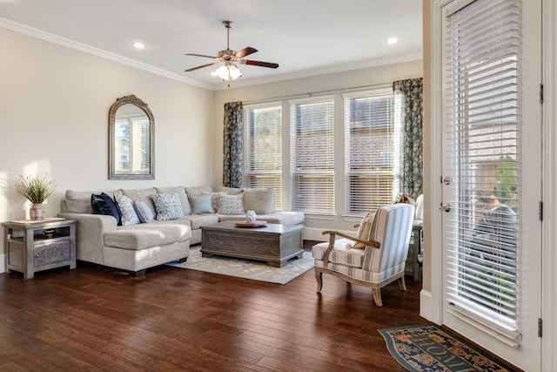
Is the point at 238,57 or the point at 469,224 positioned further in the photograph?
the point at 238,57

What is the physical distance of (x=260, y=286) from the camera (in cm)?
376

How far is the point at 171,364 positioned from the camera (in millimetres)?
2176

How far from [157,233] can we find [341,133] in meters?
3.50

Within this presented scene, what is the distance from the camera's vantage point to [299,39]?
16.0 feet

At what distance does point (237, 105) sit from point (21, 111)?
371 centimetres

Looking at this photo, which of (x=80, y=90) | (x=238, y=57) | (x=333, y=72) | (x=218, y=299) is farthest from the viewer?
(x=333, y=72)

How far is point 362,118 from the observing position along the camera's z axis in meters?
5.99

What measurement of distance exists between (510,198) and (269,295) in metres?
2.24

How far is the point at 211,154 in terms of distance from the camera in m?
7.56

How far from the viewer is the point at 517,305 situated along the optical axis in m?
2.09

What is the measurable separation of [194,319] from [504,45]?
117 inches

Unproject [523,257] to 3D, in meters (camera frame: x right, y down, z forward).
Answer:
(1.44, 0.42, 2.06)

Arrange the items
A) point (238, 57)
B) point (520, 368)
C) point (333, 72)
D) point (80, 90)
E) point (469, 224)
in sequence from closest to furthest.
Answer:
1. point (520, 368)
2. point (469, 224)
3. point (238, 57)
4. point (80, 90)
5. point (333, 72)

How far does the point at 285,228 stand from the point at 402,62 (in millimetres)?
3267

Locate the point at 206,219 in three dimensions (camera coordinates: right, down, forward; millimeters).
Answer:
(-1192, 549, 5824)

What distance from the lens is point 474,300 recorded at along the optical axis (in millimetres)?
2416

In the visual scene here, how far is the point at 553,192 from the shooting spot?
1.89 m

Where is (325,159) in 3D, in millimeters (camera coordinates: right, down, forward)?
(859, -473, 6355)

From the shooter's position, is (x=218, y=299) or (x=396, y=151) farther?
(x=396, y=151)

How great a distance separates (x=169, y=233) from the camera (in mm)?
4477

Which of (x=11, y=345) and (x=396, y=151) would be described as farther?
(x=396, y=151)

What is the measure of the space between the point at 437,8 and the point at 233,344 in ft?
9.75
